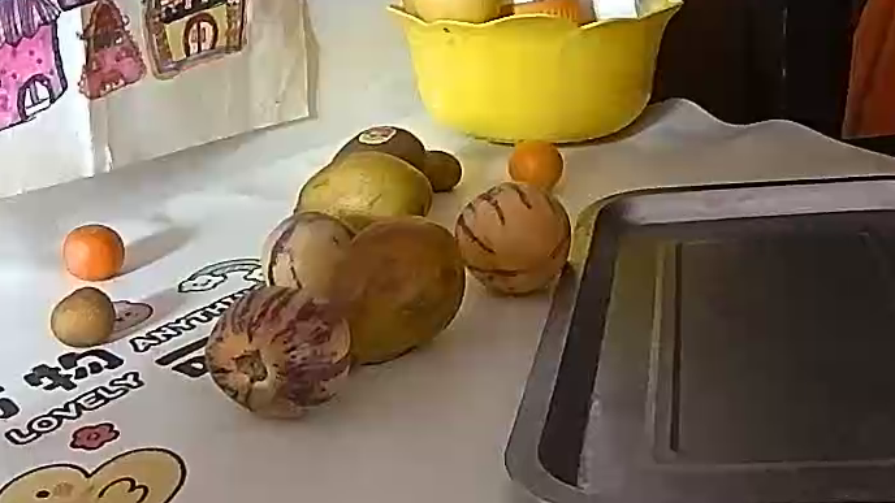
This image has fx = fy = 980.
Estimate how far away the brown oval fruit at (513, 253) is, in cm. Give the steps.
Physical size ≈ 5.1 cm
Edges: (513, 183), (513, 295)
Size in pixels = 295 - 183 = 112 px
Distance = focal length * physical size / size in pixels = 980 * 5.1 / 112 = 44.6 cm
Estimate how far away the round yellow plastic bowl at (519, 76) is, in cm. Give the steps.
Physical size ≈ 16.4 cm
Edges: (417, 78), (656, 63)
Size in pixels = sqrt((656 - 417)^2 + (78 - 63)^2) = 239 px
Distance = focal length * physical size / size in pixels = 980 * 16.4 / 239 = 67.2 cm
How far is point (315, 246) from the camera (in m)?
0.429
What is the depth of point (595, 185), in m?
0.598
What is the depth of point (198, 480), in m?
0.316
